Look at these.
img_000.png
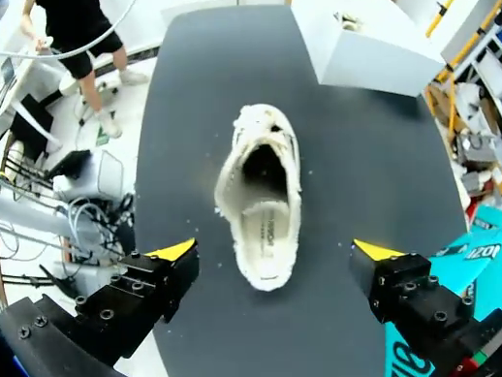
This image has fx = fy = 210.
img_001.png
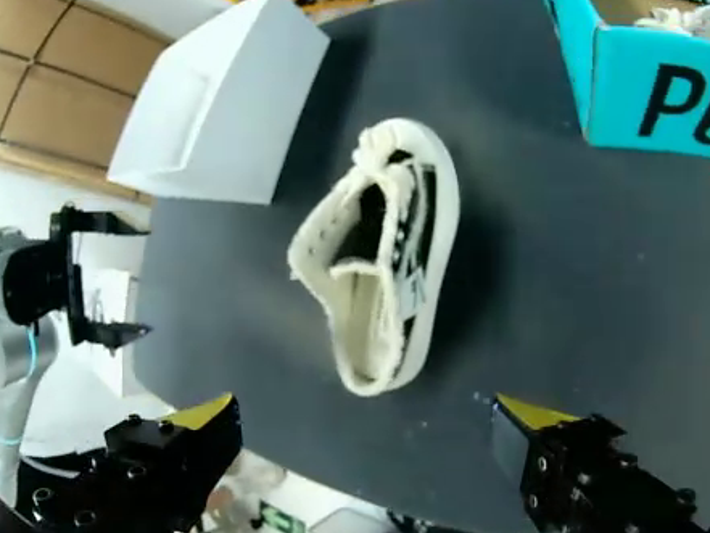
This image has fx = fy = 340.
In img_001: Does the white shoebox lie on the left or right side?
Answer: left
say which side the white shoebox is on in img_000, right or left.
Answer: right
